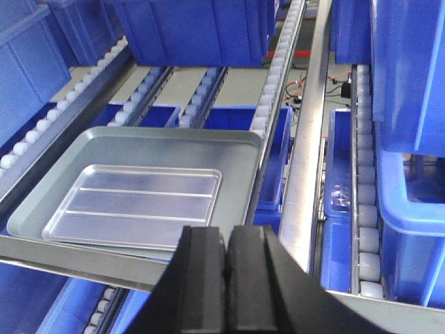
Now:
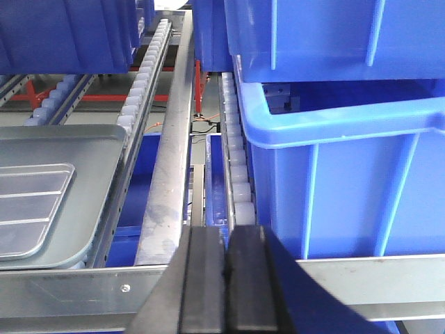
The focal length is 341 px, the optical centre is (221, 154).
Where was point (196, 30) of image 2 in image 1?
[334, 21]
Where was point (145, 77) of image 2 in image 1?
[278, 70]
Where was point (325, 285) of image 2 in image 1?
out of view
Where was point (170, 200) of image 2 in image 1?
[300, 221]
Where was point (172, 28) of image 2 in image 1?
[306, 2]
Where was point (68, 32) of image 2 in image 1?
[214, 31]
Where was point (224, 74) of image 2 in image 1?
[360, 66]
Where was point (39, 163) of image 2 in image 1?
[194, 165]
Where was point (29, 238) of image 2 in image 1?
hidden
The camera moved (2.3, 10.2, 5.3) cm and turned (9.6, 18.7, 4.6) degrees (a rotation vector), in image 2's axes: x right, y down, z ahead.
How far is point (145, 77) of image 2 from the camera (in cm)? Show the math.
Same point in image 1: (278, 70)
Lens distortion: small
With the camera's turn undone = (278, 70) rotated by (-9.6, -18.7, -4.6) degrees = (161, 129)
Parallax in y = 129 - 77 = 52 px
Pixels from centre = 129 - 154 = -25 px
Depth = (focal length * move down - pixels from centre * move ahead) / parallax = (341 * 10.2 - (-25) * 5.3) / 52 = (3478.2 - (-132.5)) / 52 = 3610.7 / 52 = 69.4 cm
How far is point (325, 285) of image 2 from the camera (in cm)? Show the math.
Same point in image 1: out of view, so can't triangulate
Depth: about 31.5 cm
